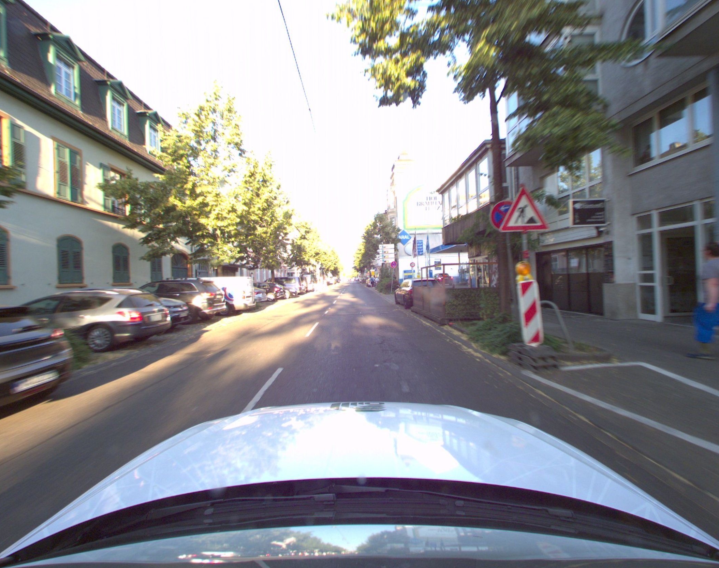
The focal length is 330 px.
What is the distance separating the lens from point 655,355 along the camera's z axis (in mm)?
5624

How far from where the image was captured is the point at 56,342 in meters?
4.44

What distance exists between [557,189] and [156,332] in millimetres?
13841

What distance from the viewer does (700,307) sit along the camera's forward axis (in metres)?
5.32

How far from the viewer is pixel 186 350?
7.83m

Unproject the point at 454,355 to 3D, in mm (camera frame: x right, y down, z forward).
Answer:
(1860, 1375, 6575)

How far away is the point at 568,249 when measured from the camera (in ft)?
38.5

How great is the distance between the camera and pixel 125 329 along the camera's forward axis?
7.94m

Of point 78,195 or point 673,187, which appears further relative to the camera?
point 78,195

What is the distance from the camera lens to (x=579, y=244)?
11165 millimetres

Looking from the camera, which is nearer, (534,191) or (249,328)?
(249,328)

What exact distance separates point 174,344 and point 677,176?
43.7 feet

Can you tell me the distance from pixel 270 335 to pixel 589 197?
35.1 feet

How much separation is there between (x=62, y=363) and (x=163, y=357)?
2.85m

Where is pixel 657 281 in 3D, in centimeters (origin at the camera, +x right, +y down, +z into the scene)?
(775, -6, 881)

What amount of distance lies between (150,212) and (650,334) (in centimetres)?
1965

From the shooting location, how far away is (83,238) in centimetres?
1490

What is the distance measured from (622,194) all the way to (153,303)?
13.3 m

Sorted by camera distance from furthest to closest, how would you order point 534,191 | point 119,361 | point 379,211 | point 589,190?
point 379,211 → point 534,191 → point 589,190 → point 119,361

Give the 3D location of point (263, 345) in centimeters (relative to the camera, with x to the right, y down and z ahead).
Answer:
(-230, 145, 782)

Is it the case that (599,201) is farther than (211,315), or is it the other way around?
(211,315)

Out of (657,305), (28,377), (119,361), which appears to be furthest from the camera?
(657,305)

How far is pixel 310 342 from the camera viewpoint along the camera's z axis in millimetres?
7993
